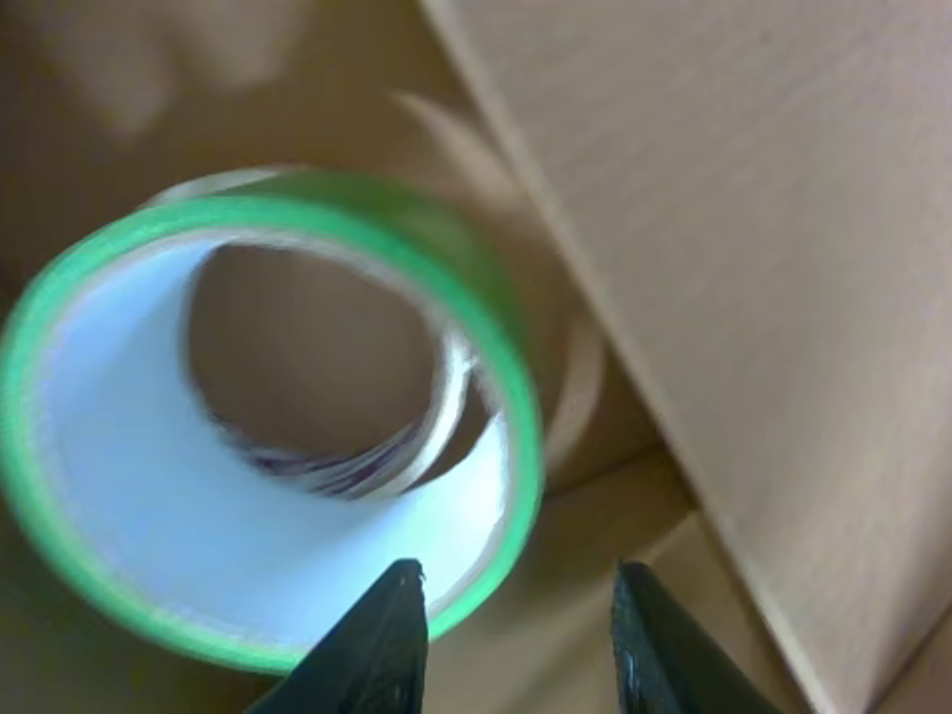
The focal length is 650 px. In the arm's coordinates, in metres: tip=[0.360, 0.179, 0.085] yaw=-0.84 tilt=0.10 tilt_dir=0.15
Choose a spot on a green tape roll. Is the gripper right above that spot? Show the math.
Green tape roll: pixel (102, 443)
Spot straight below the gripper: (516, 523)
Error right in the image ≈ -0.081 m
Error up in the image ≈ 0.005 m
Image right, in the arm's axes = (cos(yaw), sin(yaw)) = (cos(-0.84), sin(-0.84)) = (0.667, -0.745)
Image up, in the arm's axes = (-sin(yaw), cos(yaw)) = (0.745, 0.667)
Move = error right * image right + error up * image up = -0.081 * (0.667, -0.745) + 0.005 * (0.745, 0.667) = (-0.050, 0.064) m
Target = tip + move = (0.360, 0.179) + (-0.050, 0.064) = (0.310, 0.243) m
Distance to move = sqrt((-0.050)^2 + 0.064^2) = 0.081 m
Lined up (within 0.02 m)? 0.081 >= 0.02, so no
